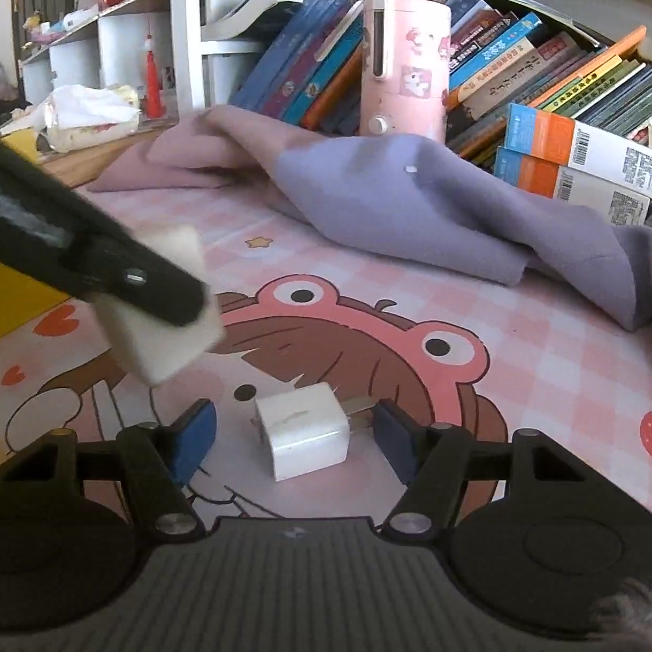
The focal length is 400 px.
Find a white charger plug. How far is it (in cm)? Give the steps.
Pixel: (304, 436)
Endpoints: (264, 440), (347, 416)
Span in the image = √((347 - 264)² + (440 - 416)²) = 86 px
True span ≈ 3.0 cm
Distance from the camera = focal length × true span / span in the image = 400 × 3.0 / 86 = 14.0 cm
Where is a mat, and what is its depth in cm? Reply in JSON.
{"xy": [493, 331], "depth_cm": 20.9}
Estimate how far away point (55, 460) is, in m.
0.070
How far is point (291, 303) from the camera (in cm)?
23.6
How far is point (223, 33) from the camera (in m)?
0.432
